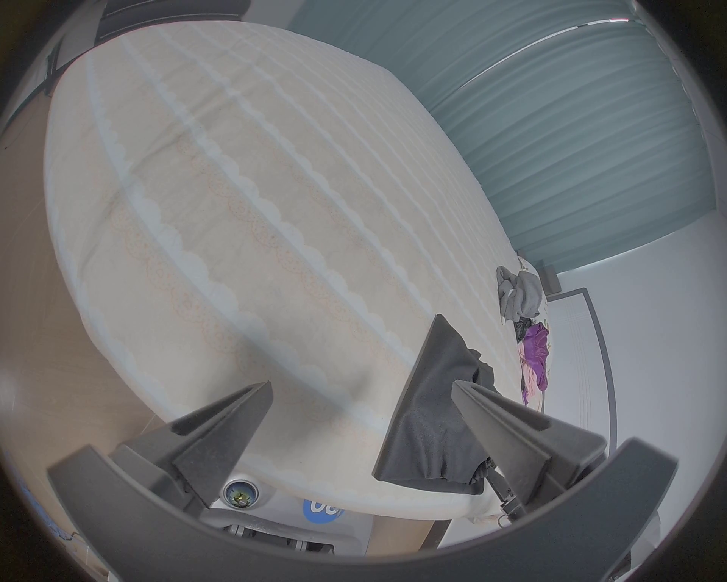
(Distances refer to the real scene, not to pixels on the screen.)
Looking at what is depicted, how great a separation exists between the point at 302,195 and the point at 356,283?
0.333ft

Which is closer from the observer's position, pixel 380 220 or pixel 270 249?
pixel 270 249

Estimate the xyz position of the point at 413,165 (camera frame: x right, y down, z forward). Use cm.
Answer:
(11.0, -27.3, 37.3)

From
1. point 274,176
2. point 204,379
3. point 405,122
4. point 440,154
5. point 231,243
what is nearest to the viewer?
point 204,379

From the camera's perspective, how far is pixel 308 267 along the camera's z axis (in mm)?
162

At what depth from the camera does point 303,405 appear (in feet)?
0.420

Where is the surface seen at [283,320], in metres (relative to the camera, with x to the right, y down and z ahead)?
(-0.058, 0.021, 0.137)

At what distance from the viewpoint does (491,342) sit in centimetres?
39.1

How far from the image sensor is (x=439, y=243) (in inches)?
13.10

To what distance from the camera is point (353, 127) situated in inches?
10.71

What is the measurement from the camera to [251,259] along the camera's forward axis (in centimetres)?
13.2

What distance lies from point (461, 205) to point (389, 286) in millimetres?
463

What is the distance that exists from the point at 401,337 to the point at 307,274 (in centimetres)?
12.0

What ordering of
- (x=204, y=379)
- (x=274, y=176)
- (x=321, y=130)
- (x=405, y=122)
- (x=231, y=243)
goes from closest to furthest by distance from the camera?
(x=204, y=379) → (x=231, y=243) → (x=274, y=176) → (x=321, y=130) → (x=405, y=122)

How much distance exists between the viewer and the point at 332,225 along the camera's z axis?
190 mm

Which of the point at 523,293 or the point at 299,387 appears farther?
the point at 523,293

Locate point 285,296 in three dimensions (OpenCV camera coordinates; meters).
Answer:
(-0.059, 0.004, 0.143)

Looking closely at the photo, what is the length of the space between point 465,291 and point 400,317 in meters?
0.206

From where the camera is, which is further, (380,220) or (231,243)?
(380,220)

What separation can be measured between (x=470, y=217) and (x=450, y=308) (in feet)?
1.348

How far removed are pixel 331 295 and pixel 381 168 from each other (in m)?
0.235

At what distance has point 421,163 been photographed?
407 mm

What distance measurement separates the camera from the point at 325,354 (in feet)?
0.494
